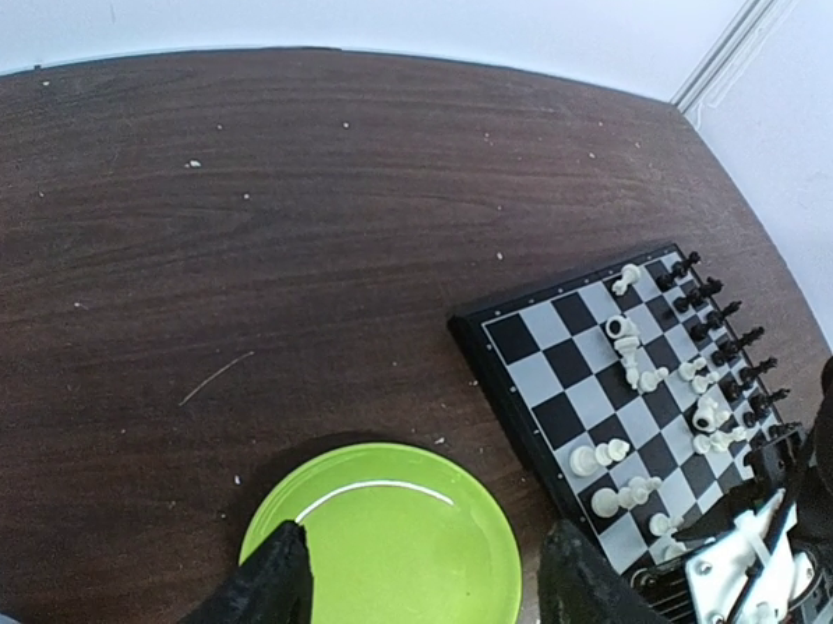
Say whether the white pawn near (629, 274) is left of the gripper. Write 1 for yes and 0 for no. 0
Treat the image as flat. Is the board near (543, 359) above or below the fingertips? above
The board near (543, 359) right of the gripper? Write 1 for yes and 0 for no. 1
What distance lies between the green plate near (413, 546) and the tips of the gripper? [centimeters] 16.4 cm
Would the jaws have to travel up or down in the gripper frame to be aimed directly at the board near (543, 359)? down
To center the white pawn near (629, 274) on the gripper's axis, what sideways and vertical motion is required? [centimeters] 17.4 cm right, then 4.6 cm down
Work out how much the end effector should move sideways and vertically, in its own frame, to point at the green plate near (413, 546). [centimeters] 0.6 cm left, then 13.3 cm down
